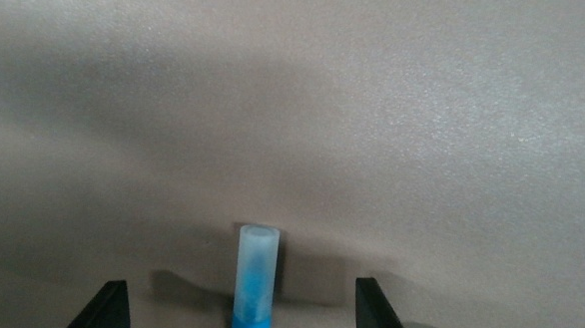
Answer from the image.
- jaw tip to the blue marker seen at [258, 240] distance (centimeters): 2.8
